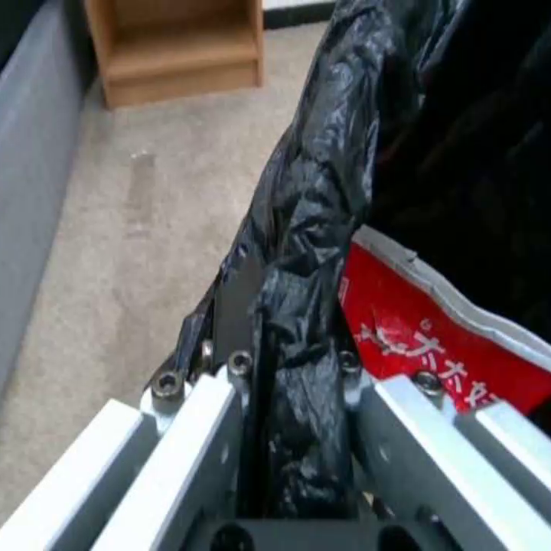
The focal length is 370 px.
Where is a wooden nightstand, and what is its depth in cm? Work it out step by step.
Position in the image: (175, 47)
Opposite edges: (96, 53), (263, 53)
Apparent size = 263 - 96 = 167 px
Physical size ~ 39.5 cm
Distance = focal length * physical size / apparent size = 370 * 39.5 / 167 = 87.5 cm
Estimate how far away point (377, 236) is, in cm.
24.6
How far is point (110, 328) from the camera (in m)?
0.53
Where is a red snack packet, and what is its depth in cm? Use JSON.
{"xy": [450, 344], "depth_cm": 22.9}
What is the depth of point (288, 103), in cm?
89.0
